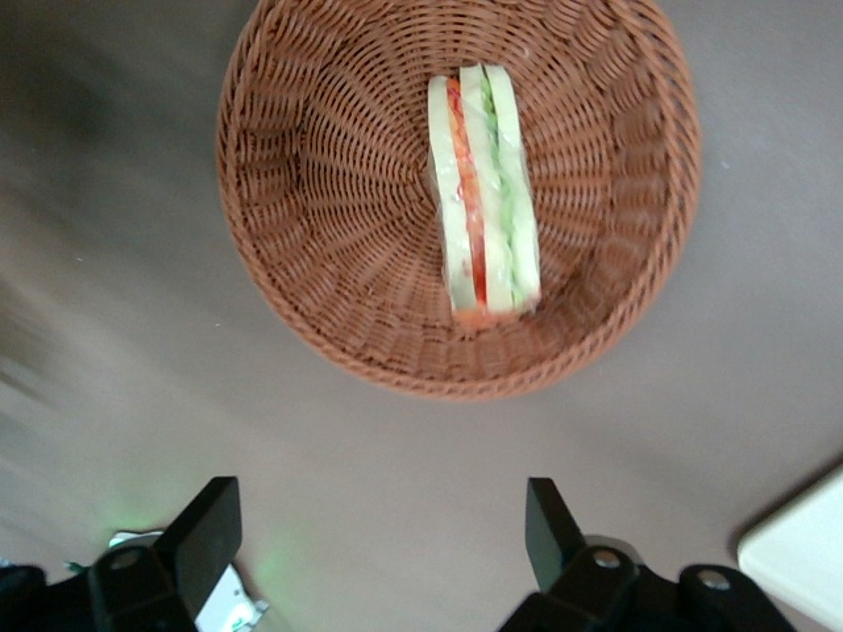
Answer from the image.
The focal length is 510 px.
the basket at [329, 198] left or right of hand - left
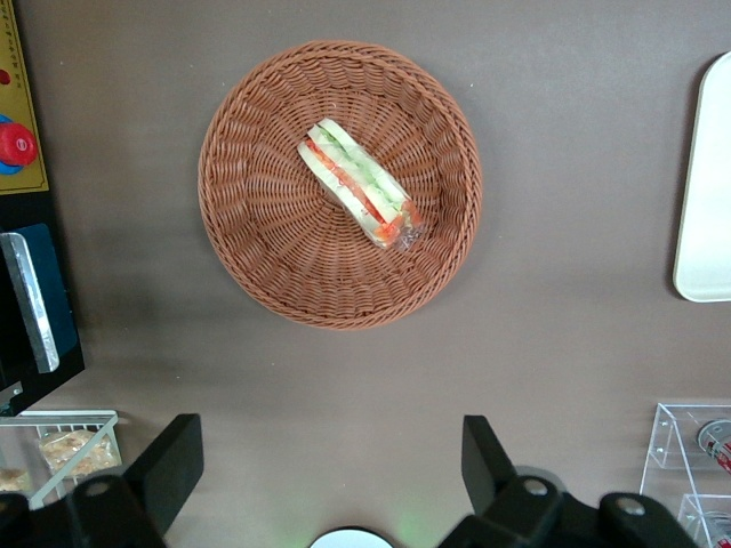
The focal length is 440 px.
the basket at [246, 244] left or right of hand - left
